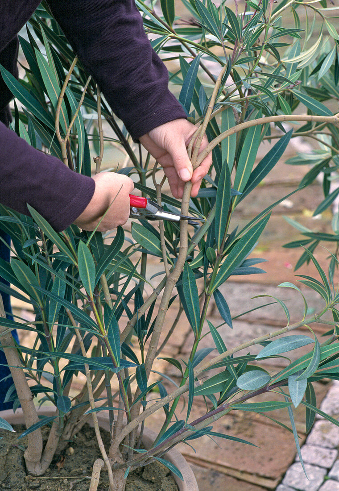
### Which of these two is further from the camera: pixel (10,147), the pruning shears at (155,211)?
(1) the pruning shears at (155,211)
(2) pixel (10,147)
1

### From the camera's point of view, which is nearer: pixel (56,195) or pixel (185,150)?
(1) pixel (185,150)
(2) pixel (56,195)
2

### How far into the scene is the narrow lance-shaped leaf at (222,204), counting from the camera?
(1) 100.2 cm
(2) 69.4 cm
1

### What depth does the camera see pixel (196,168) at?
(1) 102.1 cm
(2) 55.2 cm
1

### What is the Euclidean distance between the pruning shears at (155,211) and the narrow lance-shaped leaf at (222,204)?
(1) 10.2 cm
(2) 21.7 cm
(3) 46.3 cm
1

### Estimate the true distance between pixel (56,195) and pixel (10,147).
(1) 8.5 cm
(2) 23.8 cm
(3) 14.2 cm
1

